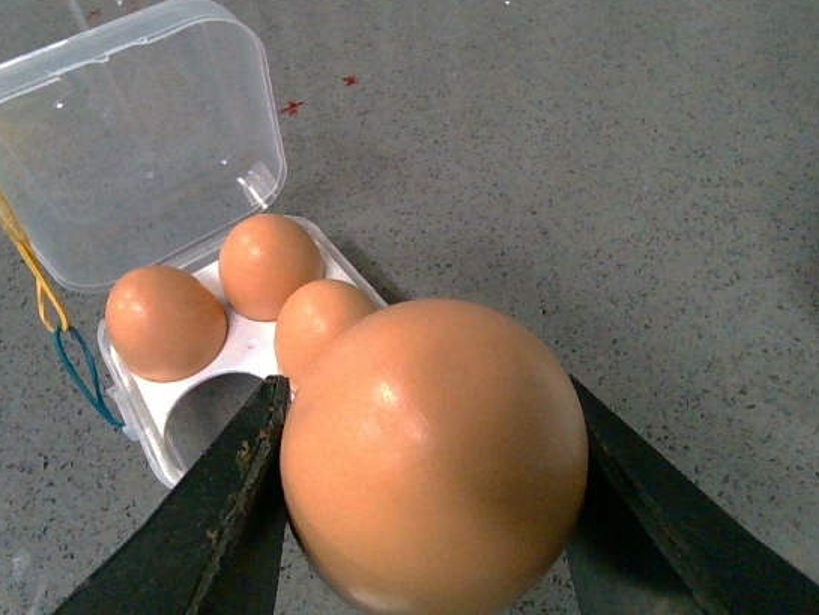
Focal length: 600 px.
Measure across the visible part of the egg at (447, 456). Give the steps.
True size ≈ 4.0 cm
Edge pixels: (281, 456), (586, 456)
Apparent size = 586 − 281 = 305 px
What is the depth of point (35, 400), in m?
0.262
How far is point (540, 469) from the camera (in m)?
0.071
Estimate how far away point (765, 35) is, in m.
0.398
